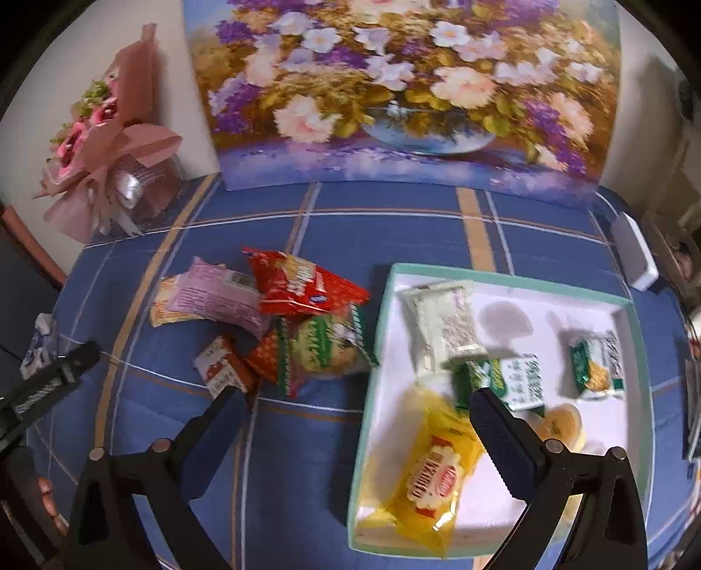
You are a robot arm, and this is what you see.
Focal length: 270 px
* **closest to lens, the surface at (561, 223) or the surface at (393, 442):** surface at (393, 442)
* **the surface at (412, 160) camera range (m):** 0.305
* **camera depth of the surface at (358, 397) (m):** 0.207
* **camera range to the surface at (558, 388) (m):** 0.183
